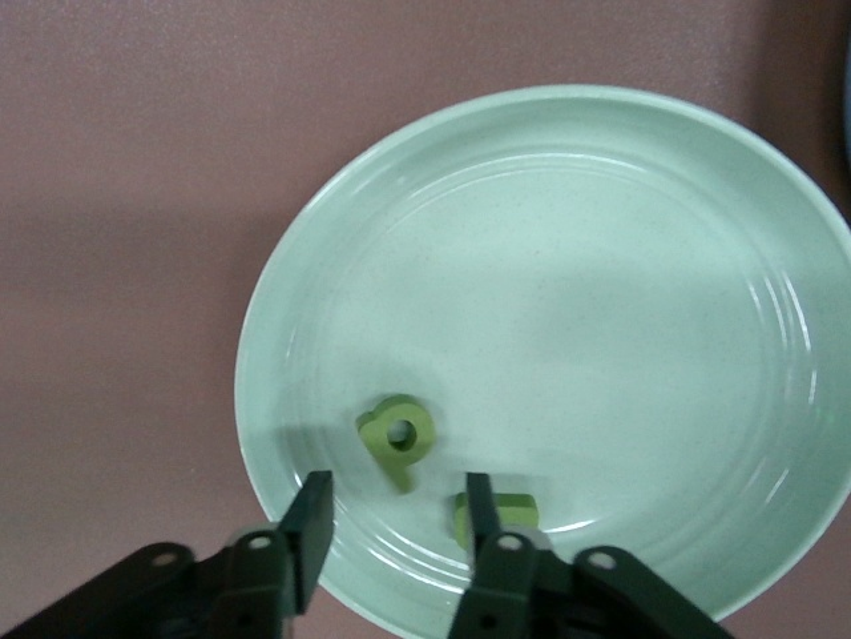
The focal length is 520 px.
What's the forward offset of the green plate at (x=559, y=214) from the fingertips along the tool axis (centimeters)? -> 0.6 centimeters
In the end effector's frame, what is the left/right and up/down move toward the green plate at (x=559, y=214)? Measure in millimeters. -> right: 51 millimeters, then up: 97 millimeters
